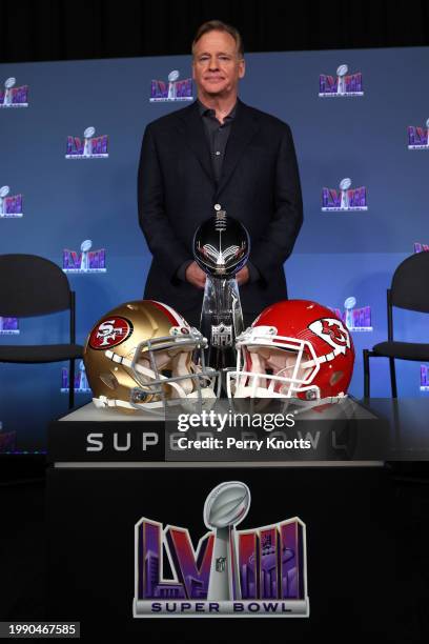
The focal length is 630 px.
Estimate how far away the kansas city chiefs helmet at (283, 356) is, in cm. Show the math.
Edges: (236, 350), (354, 350)
True span ≈ 22.0 cm
Span in pixels = 354 - 236 = 118 px
Depth = focal length · true span / span in pixels = 630 · 22.0 / 118 = 117.5 cm
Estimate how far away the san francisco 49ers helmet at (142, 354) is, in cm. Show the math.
Edges: (86, 374), (217, 374)
True span ≈ 24.6 cm
Span in pixels = 217 - 86 = 131 px
Depth = focal length · true span / span in pixels = 630 · 24.6 / 131 = 118.3 cm
